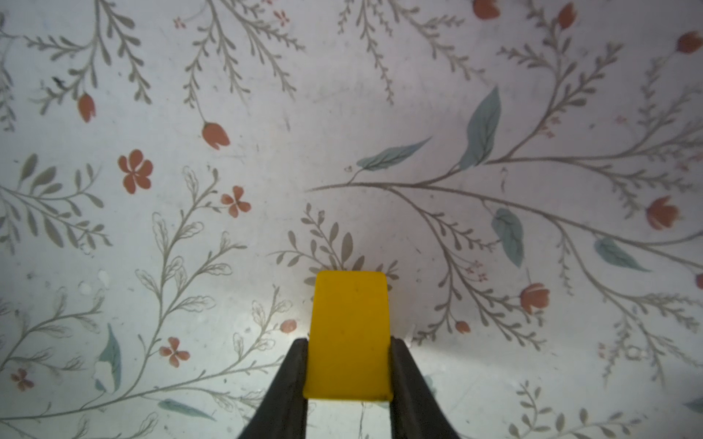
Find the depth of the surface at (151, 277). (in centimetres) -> About 11.2 cm.
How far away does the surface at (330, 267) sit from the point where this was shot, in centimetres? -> The camera is 10.5 cm from the surface at (330, 267).
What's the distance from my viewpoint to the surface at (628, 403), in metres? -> Depth: 0.103 m.
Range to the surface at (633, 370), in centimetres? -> Around 10.1 cm.
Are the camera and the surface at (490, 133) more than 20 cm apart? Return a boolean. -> False
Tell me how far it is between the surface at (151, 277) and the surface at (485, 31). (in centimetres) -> Estimated: 16.7 cm.
